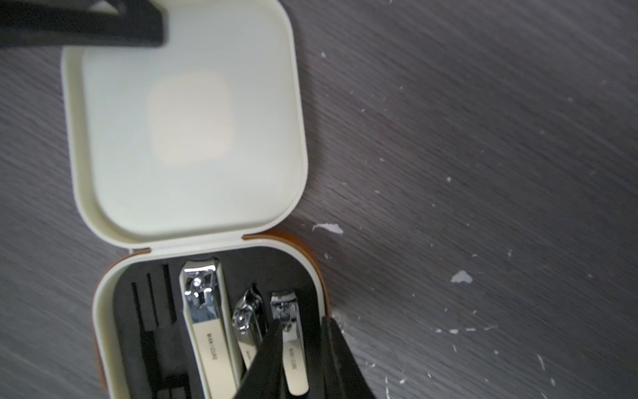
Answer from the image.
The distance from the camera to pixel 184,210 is 11 centimetres.
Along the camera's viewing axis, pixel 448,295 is 12 centimetres out.
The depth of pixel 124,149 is 11 centimetres.
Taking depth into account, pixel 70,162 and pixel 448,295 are 20 centimetres apart.
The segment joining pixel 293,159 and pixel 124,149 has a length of 8 centimetres.
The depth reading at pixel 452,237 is 12 centimetres.
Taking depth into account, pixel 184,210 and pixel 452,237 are 14 centimetres apart.
